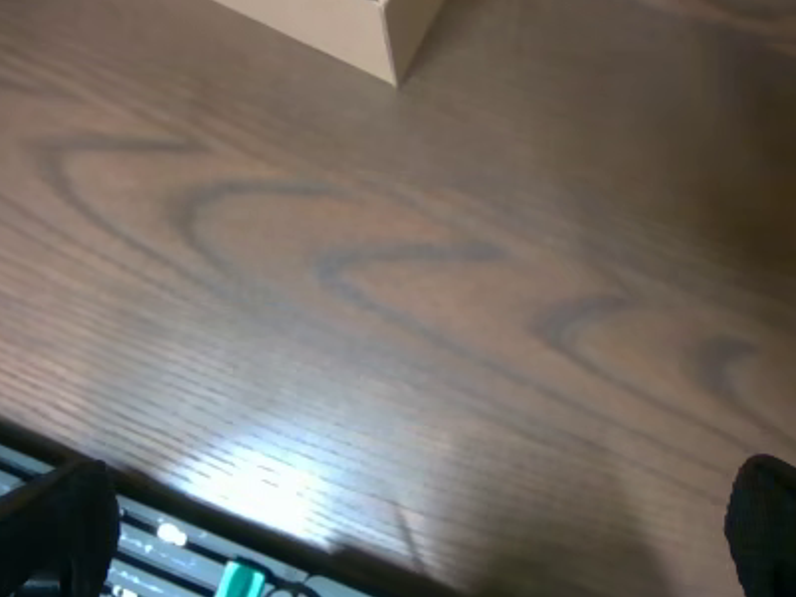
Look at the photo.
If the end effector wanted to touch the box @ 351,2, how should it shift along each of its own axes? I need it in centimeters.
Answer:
3.5 centimeters left, then 6.0 centimeters up, then 26.9 centimeters forward.
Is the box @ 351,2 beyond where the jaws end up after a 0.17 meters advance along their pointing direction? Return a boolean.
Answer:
True
